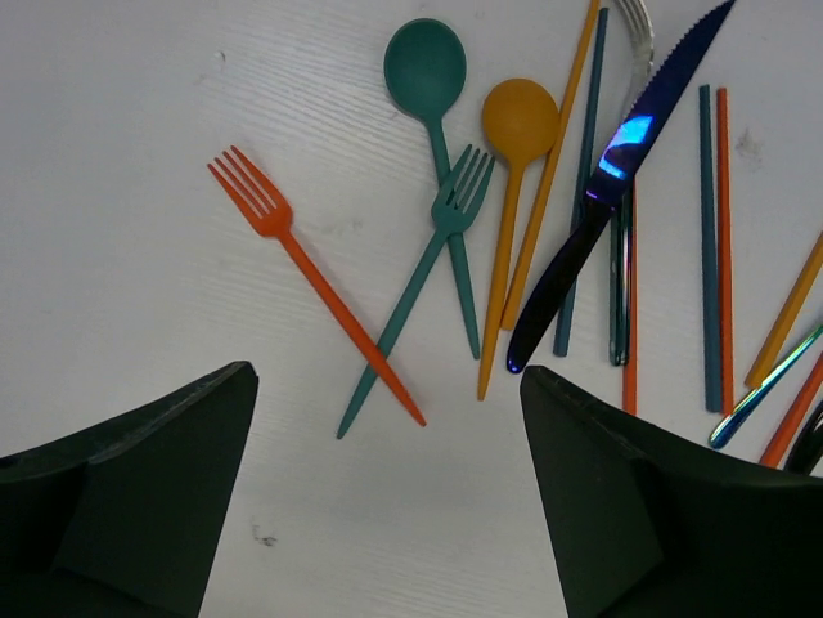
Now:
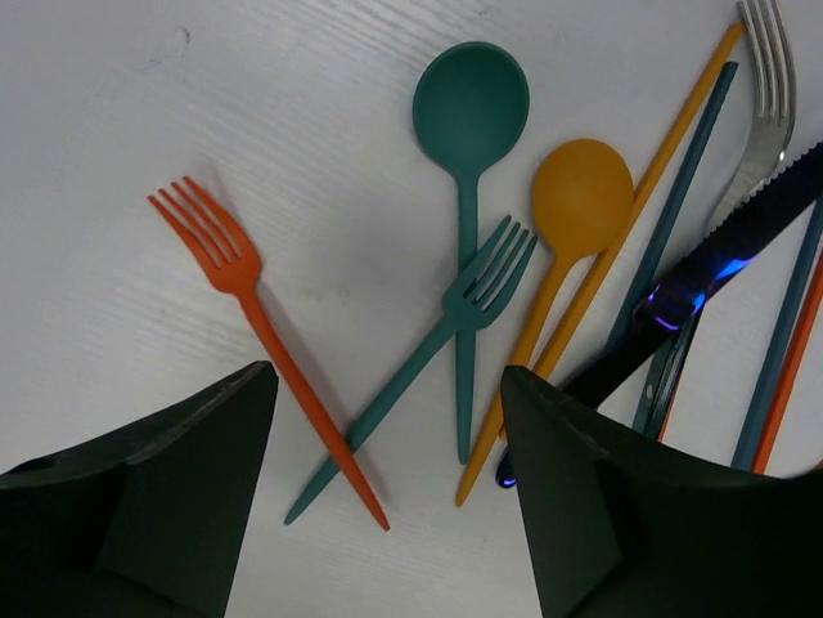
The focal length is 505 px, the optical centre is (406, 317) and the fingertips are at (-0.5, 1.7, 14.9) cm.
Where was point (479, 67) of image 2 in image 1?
[423, 36]
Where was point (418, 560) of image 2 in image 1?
[457, 455]
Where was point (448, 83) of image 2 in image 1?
[404, 52]
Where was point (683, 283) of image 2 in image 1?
[612, 165]
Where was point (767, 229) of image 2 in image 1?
[668, 94]
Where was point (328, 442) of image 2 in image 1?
[365, 351]
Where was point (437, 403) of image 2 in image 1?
[445, 305]
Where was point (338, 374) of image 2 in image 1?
[364, 291]
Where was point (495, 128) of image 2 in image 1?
[445, 79]
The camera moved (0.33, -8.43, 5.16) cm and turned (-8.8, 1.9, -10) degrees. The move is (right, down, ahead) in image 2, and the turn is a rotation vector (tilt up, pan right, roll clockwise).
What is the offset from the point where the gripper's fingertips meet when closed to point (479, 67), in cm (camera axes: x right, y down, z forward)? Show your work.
In image 1: (423, 36)
Lens distortion: small
With the camera's turn undone = (423, 36) rotated by (8.8, -1.9, 10) degrees = (468, -68)
Parallax in y = -68 - 67 = -135 px
Pixels from centre = -68 - 317 = -385 px
Depth = (focal length * move down - pixels from centre * move ahead) / parallax = (505 * (-8.43) - (-385) * 5.16) / (-135) = (-4257.15 - (-1986.6)) / (-135) = -2270.55 / (-135) = 16.8 cm
Right of the camera = (x - centre x) * depth / focal length = (479 - 406) * 16.8 / 505 = 2.4 cm
Down from the camera = (y - centre y) * depth / focal length = (67 - 317) * 16.8 / 505 = -8.3 cm
From the fingertips = (right, down, depth) - fingertips = (2.4, -8.3, 16.8) - (-0.5, 1.7, 14.9) = (2.9, -10.0, 1.9) cm
Is that point where the fingertips would close? no
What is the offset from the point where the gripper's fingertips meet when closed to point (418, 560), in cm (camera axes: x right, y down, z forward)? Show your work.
In image 1: (457, 455)
Lens distortion: small
With the camera's turn undone = (457, 455) rotated by (8.8, -1.9, 10) degrees = (422, 380)
Parallax in y = 380 - 560 = -180 px
Pixels from centre = 380 - 317 = 63 px
Depth = (focal length * move down - pixels from centre * move ahead) / parallax = (505 * (-8.43) - 63 * 5.16) / (-180) = (-4257.15 - 325.08) / (-180) = -4582.23 / (-180) = 25.5 cm
Right of the camera = (x - centre x) * depth / focal length = (418 - 406) * 25.5 / 505 = 0.6 cm
Down from the camera = (y - centre y) * depth / focal length = (560 - 317) * 25.5 / 505 = 12.3 cm
From the fingertips = (right, down, depth) - fingertips = (0.6, 12.3, 25.5) - (-0.5, 1.7, 14.9) = (1.1, 10.6, 10.6) cm
Is that point where the fingertips would close? no
